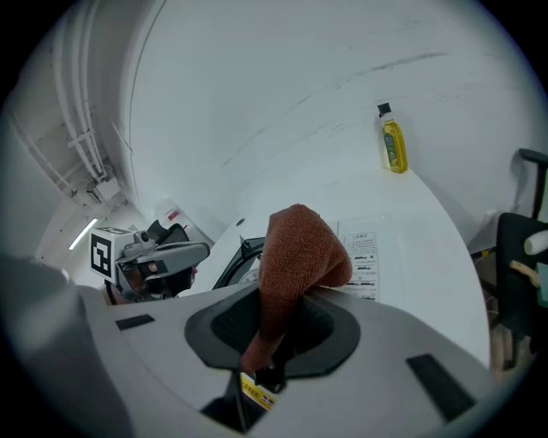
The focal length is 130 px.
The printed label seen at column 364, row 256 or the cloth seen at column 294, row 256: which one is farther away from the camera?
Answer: The printed label, I'd say.
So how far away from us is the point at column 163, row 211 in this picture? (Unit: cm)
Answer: That's 120.4cm.
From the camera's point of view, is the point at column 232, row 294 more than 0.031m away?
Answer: yes
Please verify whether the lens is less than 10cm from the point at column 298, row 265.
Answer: yes
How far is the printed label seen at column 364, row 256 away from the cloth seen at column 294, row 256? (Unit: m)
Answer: 0.098m
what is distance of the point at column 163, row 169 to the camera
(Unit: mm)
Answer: Estimated at 935mm.
